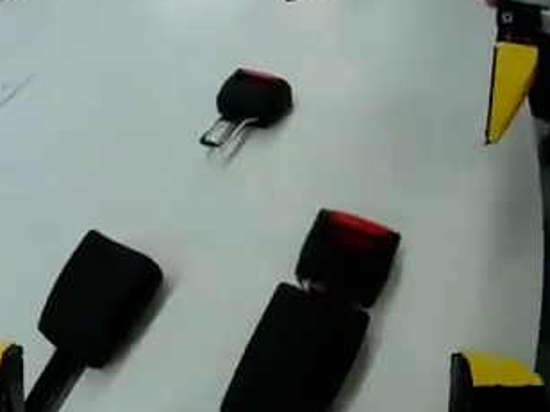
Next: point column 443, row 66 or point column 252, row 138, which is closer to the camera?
point column 252, row 138
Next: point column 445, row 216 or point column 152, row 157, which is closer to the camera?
point column 445, row 216
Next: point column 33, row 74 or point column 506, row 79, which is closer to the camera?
point column 506, row 79
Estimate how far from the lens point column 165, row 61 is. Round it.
14 inches
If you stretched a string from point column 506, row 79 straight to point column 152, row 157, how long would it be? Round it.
10 inches
